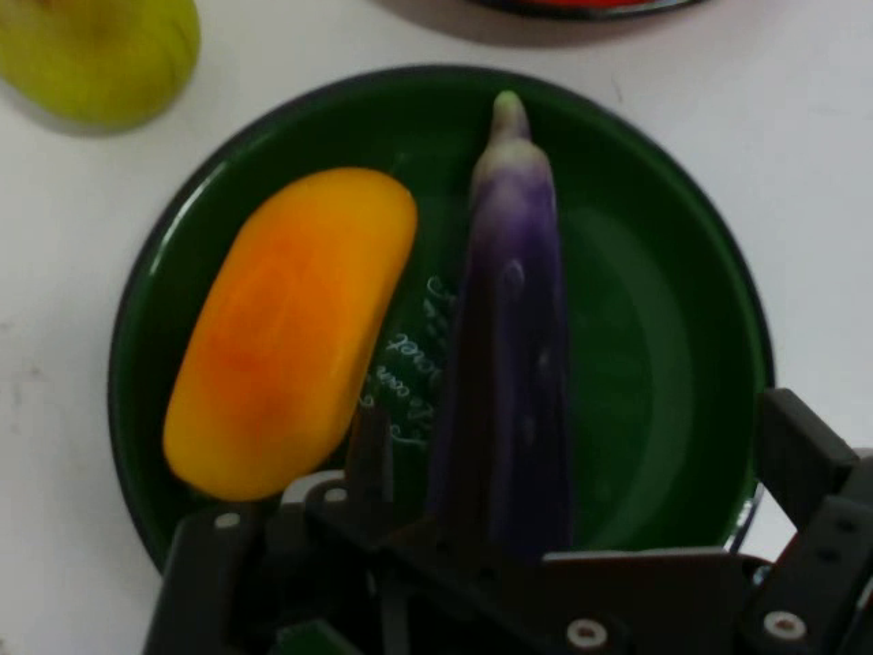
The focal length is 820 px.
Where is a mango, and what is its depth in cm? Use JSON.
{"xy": [277, 358], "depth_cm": 25.8}
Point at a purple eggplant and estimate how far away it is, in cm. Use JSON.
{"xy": [498, 476], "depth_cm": 25.4}
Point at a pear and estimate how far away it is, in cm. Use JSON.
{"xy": [98, 62], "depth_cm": 27.7}
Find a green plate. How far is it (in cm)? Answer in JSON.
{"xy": [671, 365], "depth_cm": 29.9}
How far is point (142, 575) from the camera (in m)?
0.293
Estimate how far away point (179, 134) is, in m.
0.324
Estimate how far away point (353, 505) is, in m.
0.132
